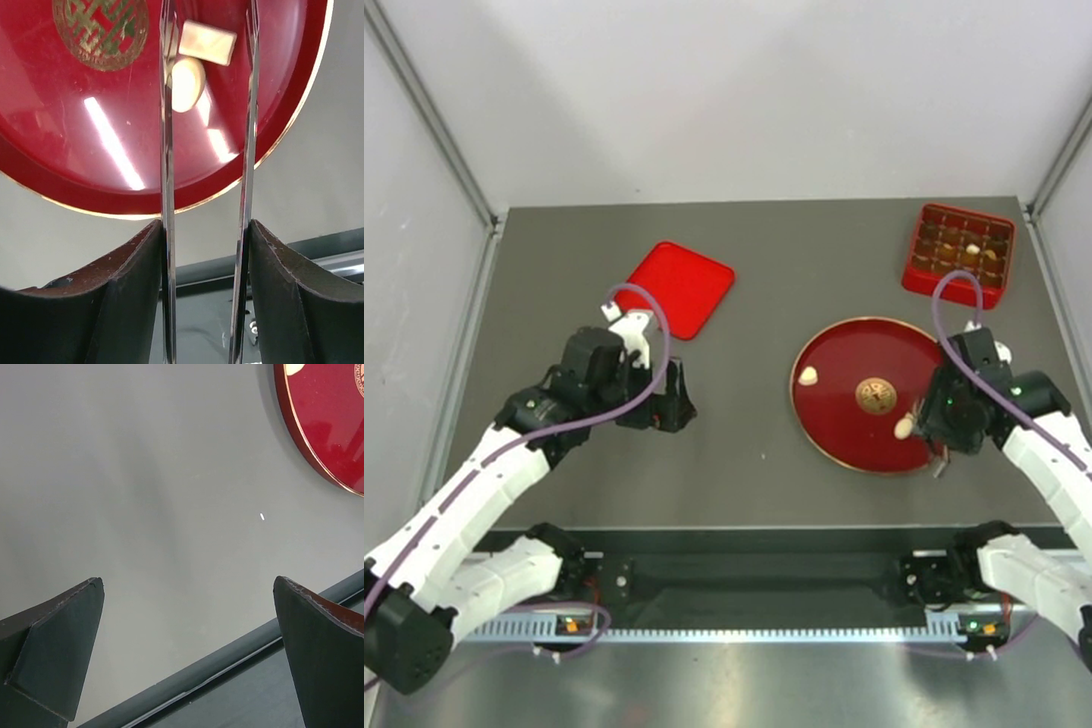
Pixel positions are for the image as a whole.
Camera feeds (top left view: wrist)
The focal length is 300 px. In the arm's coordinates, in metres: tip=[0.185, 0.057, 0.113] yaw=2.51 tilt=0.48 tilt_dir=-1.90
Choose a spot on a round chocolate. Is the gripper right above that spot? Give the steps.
Round chocolate: at (186, 83)
Spot straight below the gripper: (226, 159)
Offset right in the picture ~ -0.028 m
Offset up in the picture ~ 0.059 m
Picture right, in the arm's axes = (cos(yaw), sin(yaw)) = (cos(2.51), sin(2.51)) = (-0.807, 0.590)
Picture up, in the arm's axes = (-sin(yaw), cos(yaw)) = (-0.590, -0.807)
Move = offset right * picture right + offset up * picture up = -0.028 * (-0.807, 0.590) + 0.059 * (-0.590, -0.807) = (-0.012, -0.064) m
Target = tip + move = (0.185, 0.057) + (-0.012, -0.064) = (0.173, -0.007) m
Distance to move = sqrt((-0.012)**2 + (-0.064)**2) = 0.065 m
Lined up (within 0.02 m)? 0.065 >= 0.02, so no
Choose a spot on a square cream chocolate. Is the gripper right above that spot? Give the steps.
Square cream chocolate: at (207, 41)
Spot straight below the gripper: (226, 159)
Offset right in the picture ~ -0.014 m
Offset up in the picture ~ 0.085 m
Picture right, in the arm's axes = (cos(yaw), sin(yaw)) = (cos(2.51), sin(2.51)) = (-0.807, 0.590)
Picture up, in the arm's axes = (-sin(yaw), cos(yaw)) = (-0.590, -0.807)
Move = offset right * picture right + offset up * picture up = -0.014 * (-0.807, 0.590) + 0.085 * (-0.590, -0.807) = (-0.039, -0.077) m
Target = tip + move = (0.185, 0.057) + (-0.039, -0.077) = (0.146, -0.020) m
Distance to move = sqrt((-0.039)**2 + (-0.077)**2) = 0.086 m
Lined up (within 0.02 m)? 0.086 >= 0.02, so no
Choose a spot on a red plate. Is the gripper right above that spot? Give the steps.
Red plate: at (61, 152)
Spot straight below the gripper: (226, 159)
Offset right in the picture ~ -0.145 m
Offset up in the picture ~ -0.002 m
Picture right, in the arm's axes = (cos(yaw), sin(yaw)) = (cos(2.51), sin(2.51)) = (-0.807, 0.590)
Picture up, in the arm's axes = (-sin(yaw), cos(yaw)) = (-0.590, -0.807)
Move = offset right * picture right + offset up * picture up = -0.145 * (-0.807, 0.590) + (-0.002) * (-0.590, -0.807) = (0.118, -0.084) m
Target = tip + move = (0.185, 0.057) + (0.118, -0.084) = (0.303, -0.027) m
Distance to move = sqrt(0.118**2 + (-0.084)**2) = 0.145 m
Lined up (within 0.02 m)? 0.145 >= 0.02, so no
